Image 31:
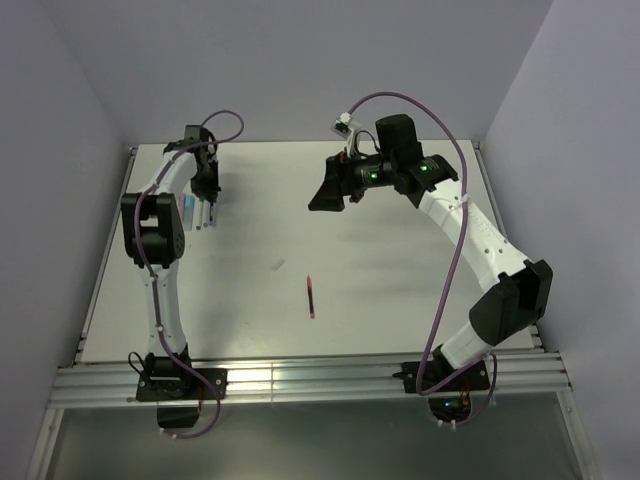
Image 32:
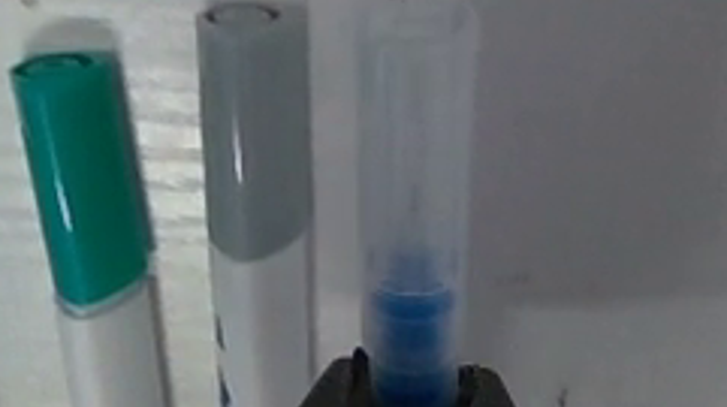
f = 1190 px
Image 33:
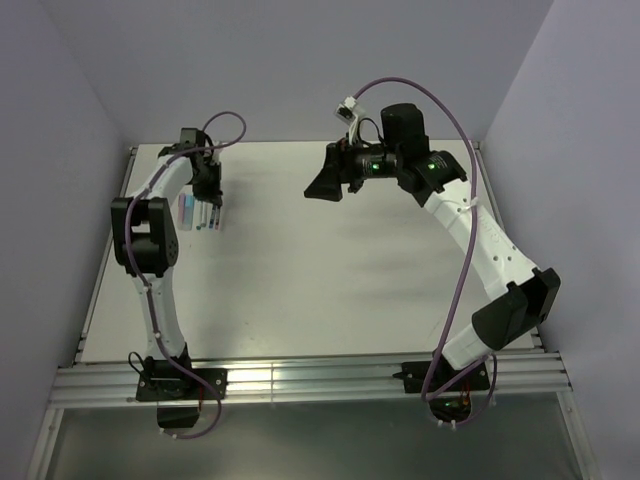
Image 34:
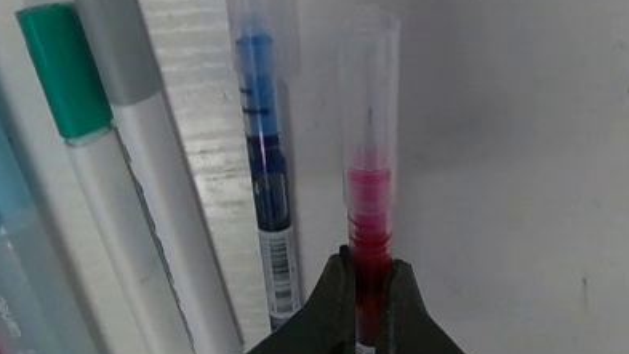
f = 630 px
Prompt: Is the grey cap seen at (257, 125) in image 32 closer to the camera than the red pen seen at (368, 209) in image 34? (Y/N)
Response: N.

